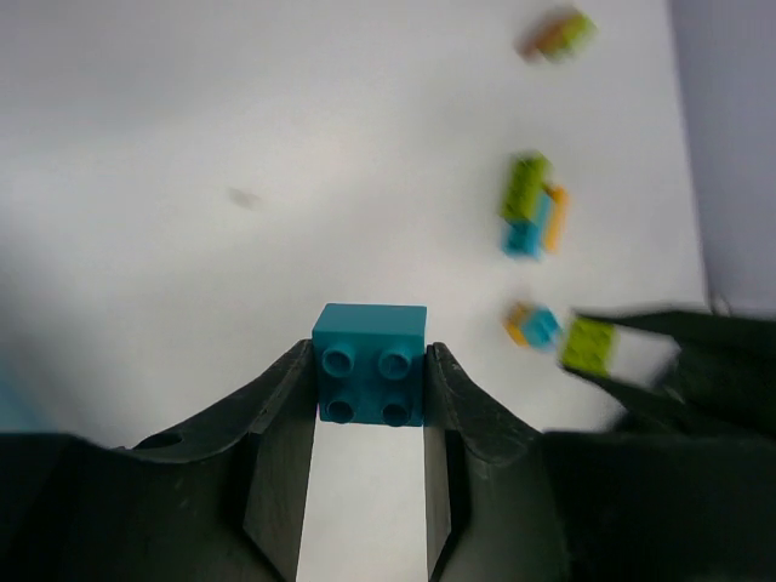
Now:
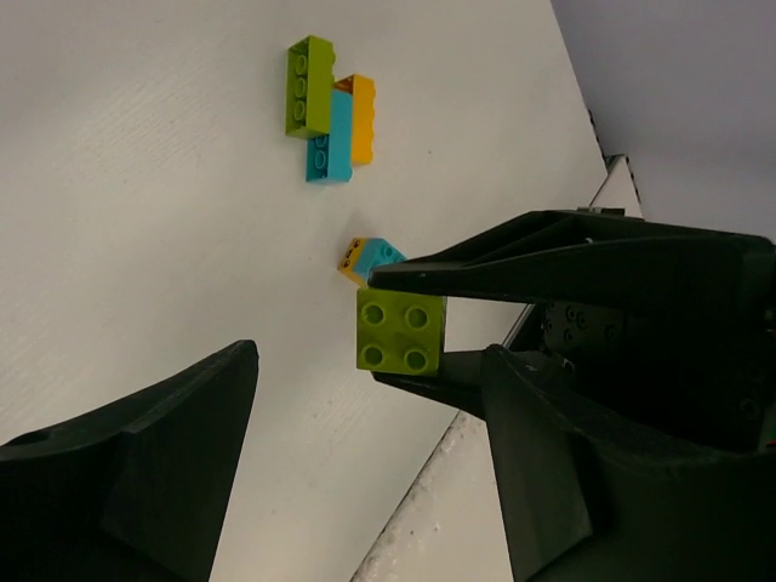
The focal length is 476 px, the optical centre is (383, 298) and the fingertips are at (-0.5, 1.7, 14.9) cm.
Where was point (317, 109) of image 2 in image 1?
[529, 204]
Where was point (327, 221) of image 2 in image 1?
[506, 285]
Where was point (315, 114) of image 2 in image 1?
[527, 207]
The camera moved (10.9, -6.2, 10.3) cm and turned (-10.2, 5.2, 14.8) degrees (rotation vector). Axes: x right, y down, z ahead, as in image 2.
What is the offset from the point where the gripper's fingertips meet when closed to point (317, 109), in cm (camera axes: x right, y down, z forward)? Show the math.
In image 1: (529, 204)
Lens distortion: small
Corrected for the turn = (529, 204) rotated by (10.2, -5.2, -14.8) degrees = (450, 85)
Disparity in x = 450 − 317 = 133 px
Pixels from centre = 450 − 383 = 67 px
Depth = (focal length × move right − pixels from centre × move ahead) ÷ disparity = (476 × 10.9 − 67 × 10.3) ÷ 133 = (5188.4 − 690.1) ÷ 133 = 4498.3 ÷ 133 = 33.8 cm
Right of the camera = (x − centre x) × depth ÷ focal length = (317 − 383) × 33.8 ÷ 476 = -4.7 cm
Down from the camera = (y − centre y) × depth ÷ focal length = (109 − 298) × 33.8 ÷ 476 = -13.4 cm
From the fingertips = (right, down, depth) − fingertips = (-4.7, -13.4, 33.8) − (-0.5, 1.7, 14.9) = (-4.2, -15.1, 18.9) cm
Is that point where the fingertips would close? no
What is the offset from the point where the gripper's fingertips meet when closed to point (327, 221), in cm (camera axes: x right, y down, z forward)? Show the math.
In image 1: (506, 285)
Lens distortion: small
Corrected for the turn = (506, 285) rotated by (10.2, -5.2, -14.8) degrees = (445, 175)
Disparity in x = 445 − 327 = 118 px
Pixels from centre = 445 − 383 = 62 px
Depth = (focal length × move right − pixels from centre × move ahead) ÷ disparity = (476 × 10.9 − 62 × 10.3) ÷ 118 = (5188.4 − 638.6) ÷ 118 = 4549.8 ÷ 118 = 38.6 cm
Right of the camera = (x − centre x) × depth ÷ focal length = (327 − 383) × 38.6 ÷ 476 = -4.5 cm
Down from the camera = (y − centre y) × depth ÷ focal length = (221 − 298) × 38.6 ÷ 476 = -6.2 cm
From the fingertips = (right, down, depth) − fingertips = (-4.5, -6.2, 38.6) − (-0.5, 1.7, 14.9) = (-4.0, -7.9, 23.7) cm
Is that point where the fingertips would close? no
